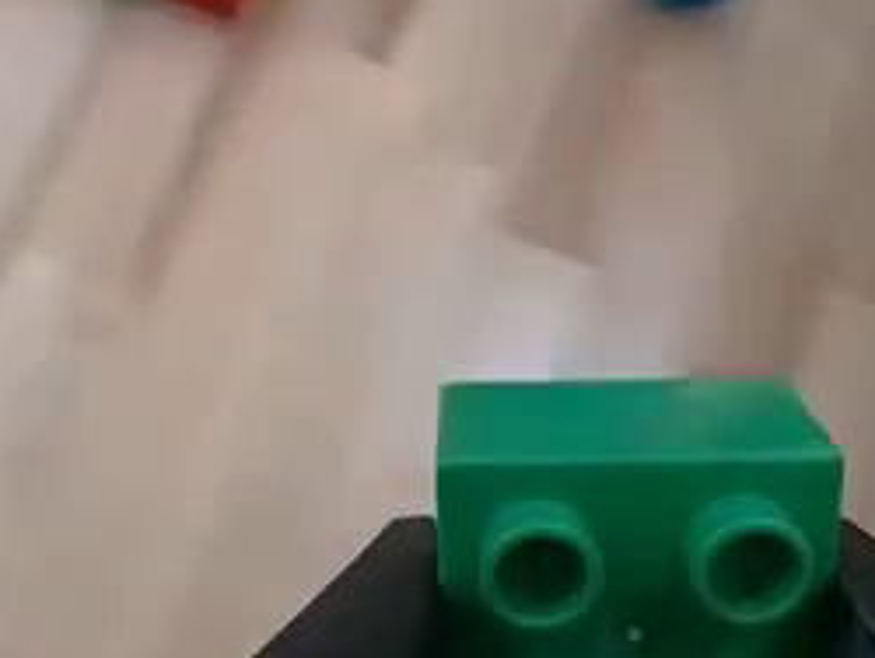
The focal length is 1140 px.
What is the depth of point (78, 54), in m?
0.390
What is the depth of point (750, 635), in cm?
9.2
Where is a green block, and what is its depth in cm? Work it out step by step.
Location: (638, 491)
Endpoints: (442, 593), (834, 593)
Apparent size = 834 - 442 = 392 px
Actual size ≈ 3.2 cm
Distance = focal length × actual size / apparent size = 1140 × 3.2 / 392 = 9.3 cm
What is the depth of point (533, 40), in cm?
42.9
